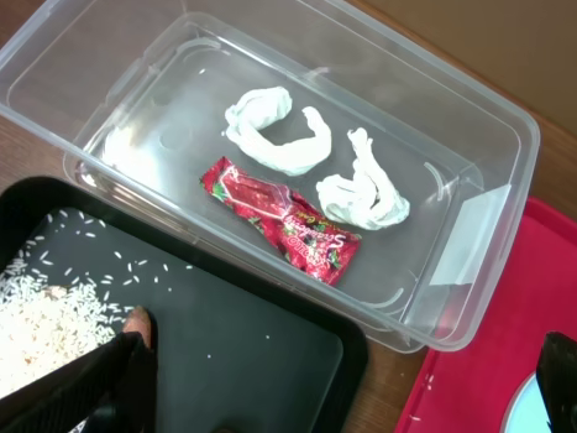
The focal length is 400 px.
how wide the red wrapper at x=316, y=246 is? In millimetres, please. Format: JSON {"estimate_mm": 43}
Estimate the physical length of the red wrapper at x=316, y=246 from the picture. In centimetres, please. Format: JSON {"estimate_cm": 13.4}
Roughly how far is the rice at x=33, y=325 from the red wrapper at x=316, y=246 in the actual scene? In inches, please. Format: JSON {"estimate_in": 8.1}
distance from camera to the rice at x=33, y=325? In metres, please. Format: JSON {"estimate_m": 0.276}
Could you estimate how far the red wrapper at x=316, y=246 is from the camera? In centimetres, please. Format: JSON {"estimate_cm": 32.2}
